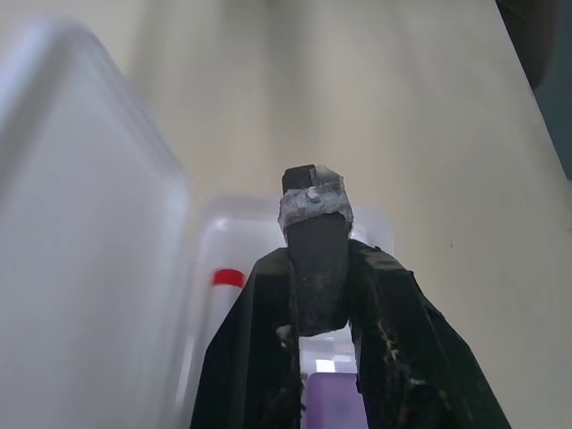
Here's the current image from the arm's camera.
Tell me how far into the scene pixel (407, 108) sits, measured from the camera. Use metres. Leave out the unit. 0.237
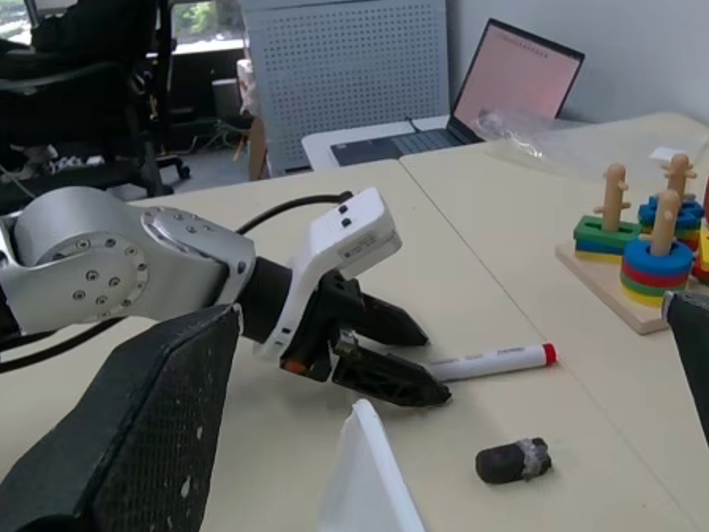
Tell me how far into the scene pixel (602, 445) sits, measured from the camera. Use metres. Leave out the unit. 0.352
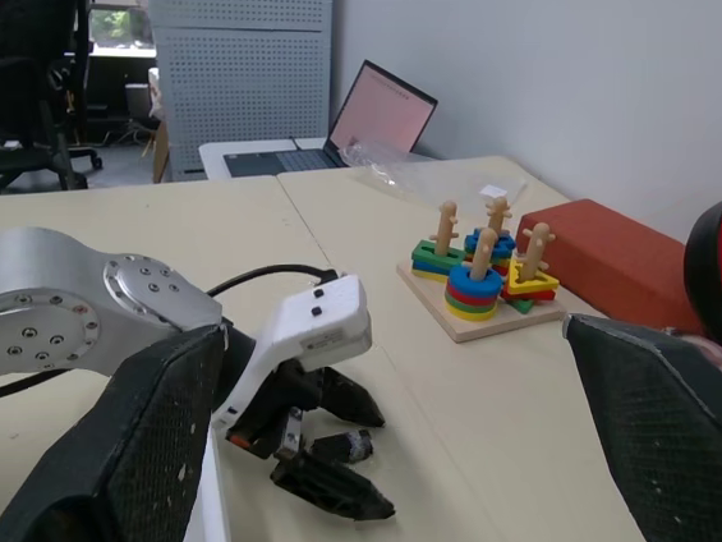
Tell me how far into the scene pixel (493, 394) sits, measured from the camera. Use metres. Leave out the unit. 0.405
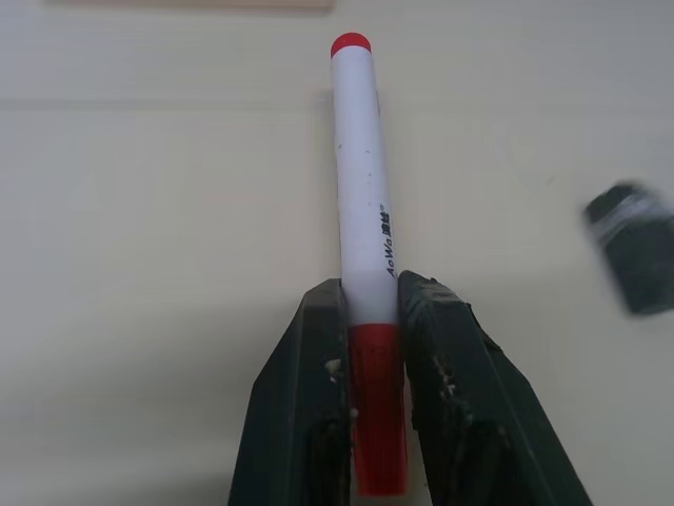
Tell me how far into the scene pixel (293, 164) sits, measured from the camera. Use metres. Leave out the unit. 0.135
